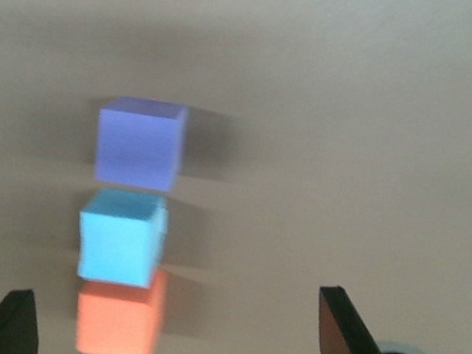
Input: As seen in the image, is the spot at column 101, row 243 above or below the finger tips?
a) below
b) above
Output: b) above
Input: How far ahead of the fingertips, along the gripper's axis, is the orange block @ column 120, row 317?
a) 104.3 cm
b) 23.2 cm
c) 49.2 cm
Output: b) 23.2 cm
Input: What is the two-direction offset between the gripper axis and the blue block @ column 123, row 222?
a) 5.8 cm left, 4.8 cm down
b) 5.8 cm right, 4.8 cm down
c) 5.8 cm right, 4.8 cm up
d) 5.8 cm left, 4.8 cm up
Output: a) 5.8 cm left, 4.8 cm down
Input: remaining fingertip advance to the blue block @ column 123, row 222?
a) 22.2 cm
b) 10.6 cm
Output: a) 22.2 cm
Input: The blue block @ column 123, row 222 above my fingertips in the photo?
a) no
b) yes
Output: b) yes
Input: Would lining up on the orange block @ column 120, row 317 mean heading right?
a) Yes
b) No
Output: b) No
